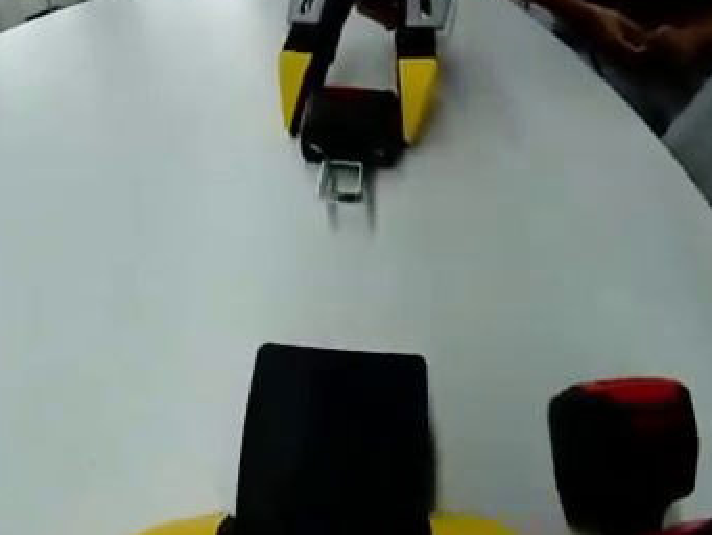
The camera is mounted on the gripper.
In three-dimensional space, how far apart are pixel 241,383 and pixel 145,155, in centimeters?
Looks like 15.9 centimeters.
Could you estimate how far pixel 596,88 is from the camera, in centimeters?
Around 32.6 centimeters.
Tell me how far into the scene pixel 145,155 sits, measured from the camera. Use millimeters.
That's 231 millimeters.
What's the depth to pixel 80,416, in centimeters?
Estimated at 13.2 centimeters.
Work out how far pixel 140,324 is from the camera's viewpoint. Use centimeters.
It's about 15.9 centimeters away.
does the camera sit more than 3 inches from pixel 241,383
Yes
